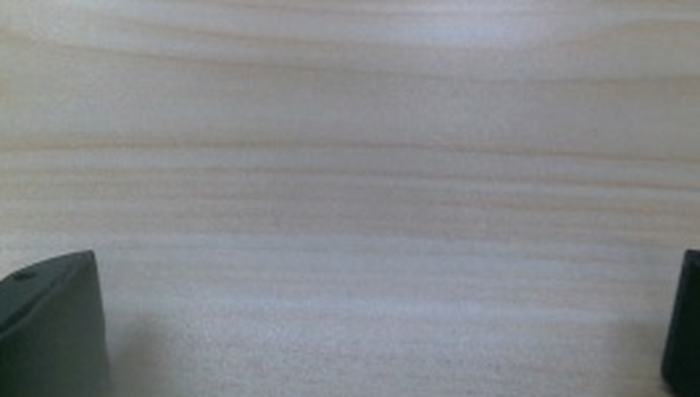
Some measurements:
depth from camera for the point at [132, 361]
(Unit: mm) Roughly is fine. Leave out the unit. 99
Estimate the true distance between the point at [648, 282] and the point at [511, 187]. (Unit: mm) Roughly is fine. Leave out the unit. 32
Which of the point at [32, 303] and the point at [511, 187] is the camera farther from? point at [511, 187]
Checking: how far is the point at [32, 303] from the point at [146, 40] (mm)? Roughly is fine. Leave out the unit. 84
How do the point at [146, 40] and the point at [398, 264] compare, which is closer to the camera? point at [398, 264]
